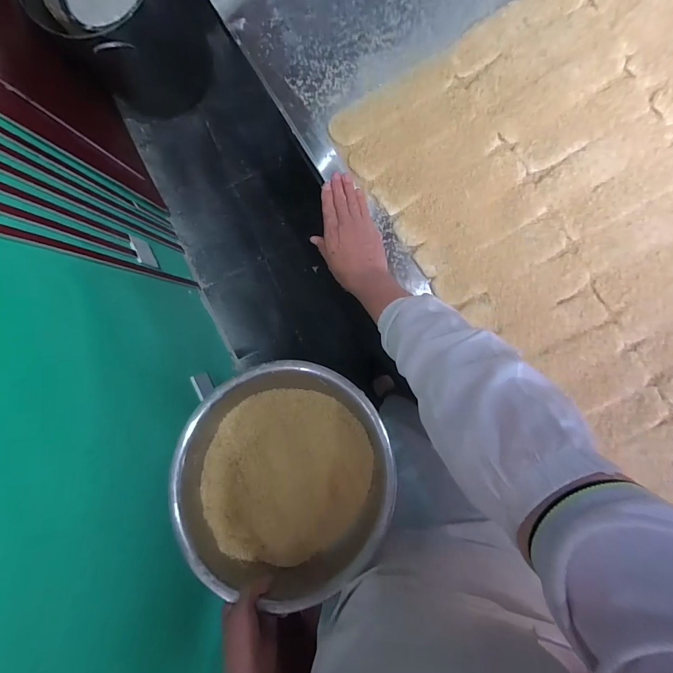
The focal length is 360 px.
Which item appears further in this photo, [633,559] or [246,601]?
[246,601]

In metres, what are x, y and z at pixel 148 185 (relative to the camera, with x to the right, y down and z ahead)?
(-0.700, -0.560, 1.351)

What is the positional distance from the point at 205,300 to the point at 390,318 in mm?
1113

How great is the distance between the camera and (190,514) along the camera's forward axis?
54.6cm

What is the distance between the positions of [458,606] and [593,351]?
0.412 m

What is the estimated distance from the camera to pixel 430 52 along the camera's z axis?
53.7cm

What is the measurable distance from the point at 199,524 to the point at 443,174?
0.637 metres

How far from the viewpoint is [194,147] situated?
4.610ft

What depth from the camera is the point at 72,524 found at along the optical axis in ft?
1.742

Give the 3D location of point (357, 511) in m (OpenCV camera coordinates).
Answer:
(0.032, 0.272, 0.566)

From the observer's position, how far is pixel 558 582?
206 mm

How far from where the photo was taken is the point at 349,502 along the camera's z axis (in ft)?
1.890

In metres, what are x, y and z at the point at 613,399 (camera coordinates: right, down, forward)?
(0.409, 0.094, 0.540)

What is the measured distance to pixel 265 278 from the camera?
139.3cm

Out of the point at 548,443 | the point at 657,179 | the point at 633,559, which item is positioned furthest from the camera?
the point at 657,179

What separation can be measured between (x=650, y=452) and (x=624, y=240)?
12.31 inches

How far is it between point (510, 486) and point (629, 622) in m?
0.088

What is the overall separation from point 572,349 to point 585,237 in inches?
6.49

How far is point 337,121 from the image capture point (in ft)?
1.806

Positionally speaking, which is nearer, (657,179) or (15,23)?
(657,179)

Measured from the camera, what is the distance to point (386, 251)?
564 mm

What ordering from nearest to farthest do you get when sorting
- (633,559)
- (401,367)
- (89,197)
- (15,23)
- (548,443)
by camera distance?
(633,559) < (548,443) < (401,367) < (89,197) < (15,23)
